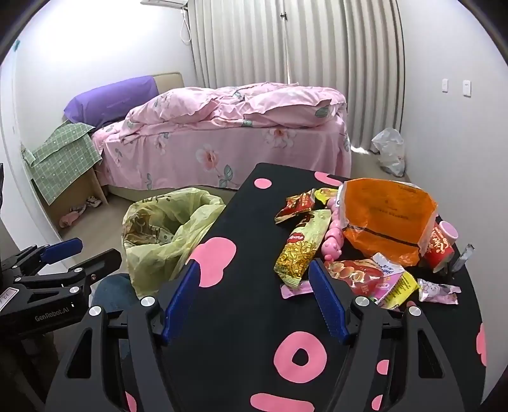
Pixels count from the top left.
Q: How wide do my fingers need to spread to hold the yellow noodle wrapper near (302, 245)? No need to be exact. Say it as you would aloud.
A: forty-one millimetres
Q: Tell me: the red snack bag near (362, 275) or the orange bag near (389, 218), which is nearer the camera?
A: the red snack bag
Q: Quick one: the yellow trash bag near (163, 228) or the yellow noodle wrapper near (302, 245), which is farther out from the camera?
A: the yellow trash bag
